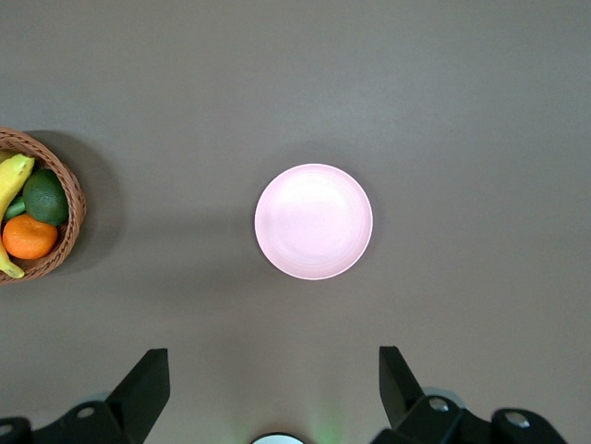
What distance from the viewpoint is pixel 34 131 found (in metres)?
0.60

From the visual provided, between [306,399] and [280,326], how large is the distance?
0.522 feet

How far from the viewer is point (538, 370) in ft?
2.19

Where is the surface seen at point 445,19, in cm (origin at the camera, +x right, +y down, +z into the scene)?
(23.4, -32.1, 55.9)

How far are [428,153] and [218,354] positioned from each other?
20.55 inches

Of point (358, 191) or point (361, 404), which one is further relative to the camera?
point (361, 404)

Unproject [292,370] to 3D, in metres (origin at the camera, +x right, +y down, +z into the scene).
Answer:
(-0.010, 0.277, 0.672)

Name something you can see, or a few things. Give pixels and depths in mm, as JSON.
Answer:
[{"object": "pink plate", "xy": [313, 222], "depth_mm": 611}]

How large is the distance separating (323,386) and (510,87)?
61.6 cm

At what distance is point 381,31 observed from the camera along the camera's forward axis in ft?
1.85

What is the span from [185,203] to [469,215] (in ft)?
1.61

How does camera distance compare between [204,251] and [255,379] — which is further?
[255,379]

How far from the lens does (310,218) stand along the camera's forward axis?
1.999ft

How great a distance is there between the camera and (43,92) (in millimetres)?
584

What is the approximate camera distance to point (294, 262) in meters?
0.62

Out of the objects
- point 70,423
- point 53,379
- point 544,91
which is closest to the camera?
point 70,423

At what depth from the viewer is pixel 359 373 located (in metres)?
0.67

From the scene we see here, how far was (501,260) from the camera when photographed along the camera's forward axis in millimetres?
630
